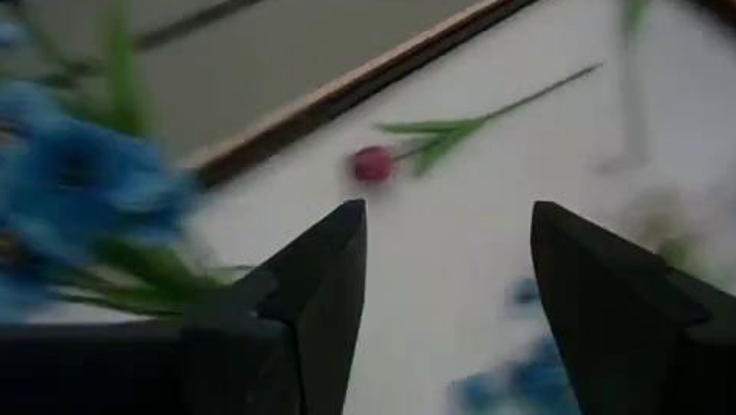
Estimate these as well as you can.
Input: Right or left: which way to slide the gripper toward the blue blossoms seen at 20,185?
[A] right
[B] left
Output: [B] left
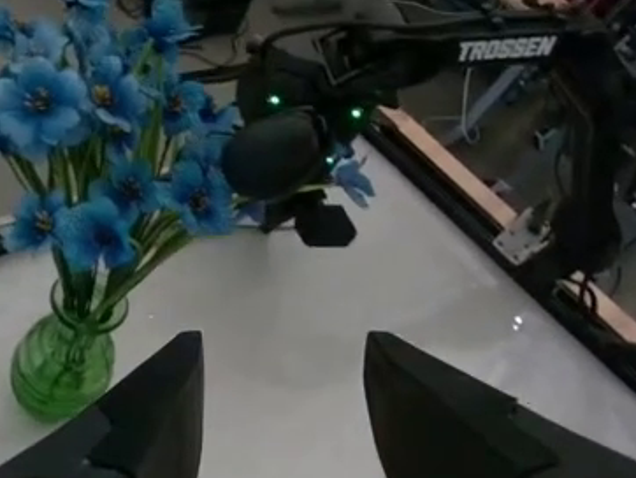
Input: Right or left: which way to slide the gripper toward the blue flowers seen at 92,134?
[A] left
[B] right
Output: [A] left
